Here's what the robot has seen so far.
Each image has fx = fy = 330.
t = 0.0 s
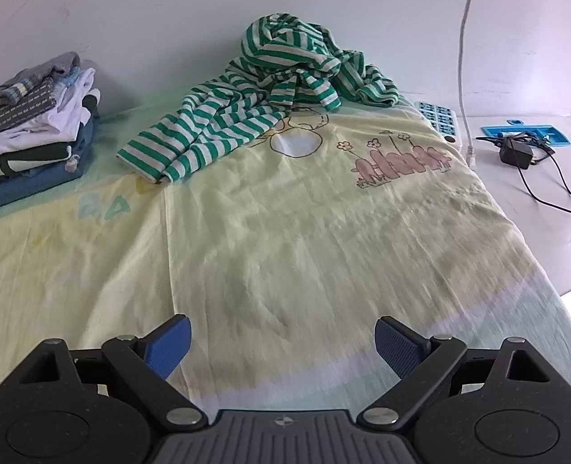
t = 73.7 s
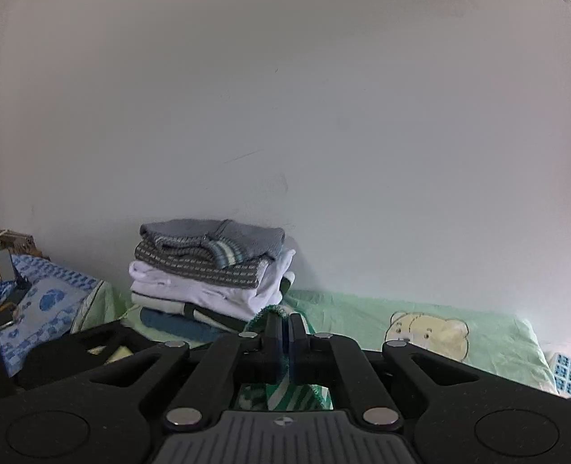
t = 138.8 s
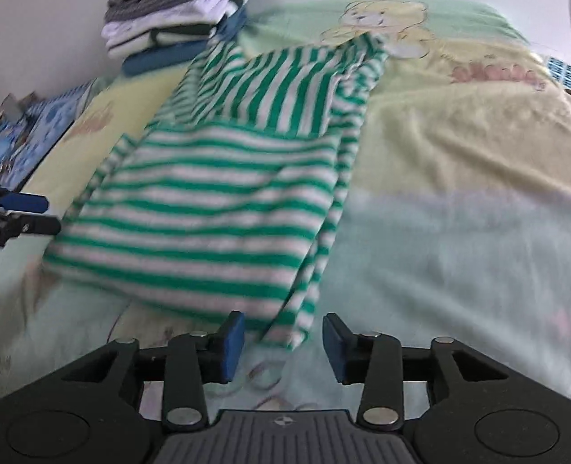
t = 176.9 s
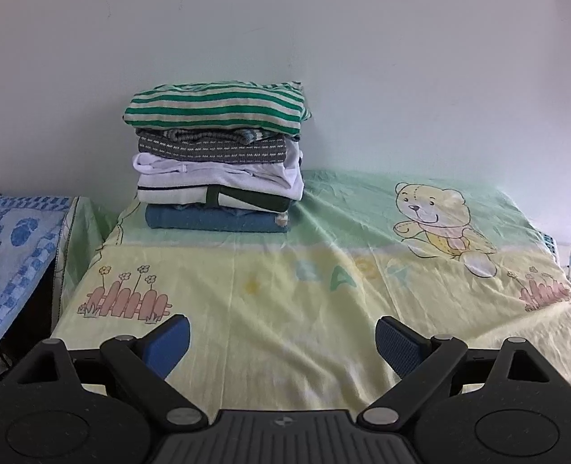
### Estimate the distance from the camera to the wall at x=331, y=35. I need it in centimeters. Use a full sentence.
As far as I can tell, the wall at x=331, y=35 is 50.1 centimeters from the camera.

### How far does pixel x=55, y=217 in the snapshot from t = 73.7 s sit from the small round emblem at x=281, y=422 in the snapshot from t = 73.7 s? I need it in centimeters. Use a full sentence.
The real-world distance between the small round emblem at x=281, y=422 in the snapshot from t = 73.7 s and pixel x=55, y=217 in the snapshot from t = 73.7 s is approximately 100.1 centimeters.

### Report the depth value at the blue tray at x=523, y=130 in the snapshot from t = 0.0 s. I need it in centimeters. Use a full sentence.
The z-distance from the camera to the blue tray at x=523, y=130 in the snapshot from t = 0.0 s is 64.6 centimeters.

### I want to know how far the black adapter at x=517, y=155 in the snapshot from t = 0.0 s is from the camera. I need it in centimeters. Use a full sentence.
Measured from the camera, the black adapter at x=517, y=155 in the snapshot from t = 0.0 s is 53.2 centimeters away.

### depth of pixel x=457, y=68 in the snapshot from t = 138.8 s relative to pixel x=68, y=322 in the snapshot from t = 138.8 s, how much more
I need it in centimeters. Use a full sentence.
Pixel x=457, y=68 in the snapshot from t = 138.8 s is more remote from the camera than pixel x=68, y=322 in the snapshot from t = 138.8 s by 7.5 centimeters.

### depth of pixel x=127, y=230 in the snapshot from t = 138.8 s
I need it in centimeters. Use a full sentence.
The camera sees pixel x=127, y=230 in the snapshot from t = 138.8 s at a depth of 24.6 centimeters.

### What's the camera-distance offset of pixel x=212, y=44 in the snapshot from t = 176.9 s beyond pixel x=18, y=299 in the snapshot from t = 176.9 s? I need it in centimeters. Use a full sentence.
Pixel x=212, y=44 in the snapshot from t = 176.9 s is farther from the camera than pixel x=18, y=299 in the snapshot from t = 176.9 s by 11.1 centimeters.

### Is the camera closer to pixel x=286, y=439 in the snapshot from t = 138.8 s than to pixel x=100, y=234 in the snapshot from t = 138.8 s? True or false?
true

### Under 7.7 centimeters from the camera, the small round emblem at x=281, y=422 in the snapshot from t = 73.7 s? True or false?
true

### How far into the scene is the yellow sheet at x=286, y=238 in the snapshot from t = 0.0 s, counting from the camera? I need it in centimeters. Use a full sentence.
From the lens, the yellow sheet at x=286, y=238 in the snapshot from t = 0.0 s is about 30.7 centimeters away.

